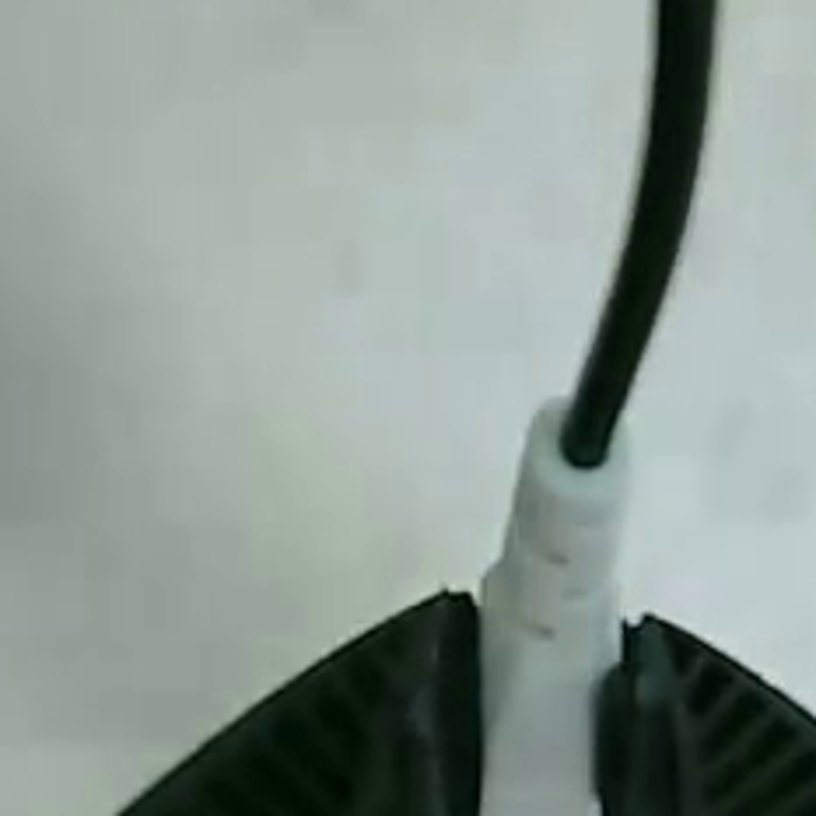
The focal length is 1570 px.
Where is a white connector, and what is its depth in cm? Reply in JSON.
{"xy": [555, 579], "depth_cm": 12.5}
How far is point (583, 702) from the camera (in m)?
0.130
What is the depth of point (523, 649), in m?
0.128
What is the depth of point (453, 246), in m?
0.202
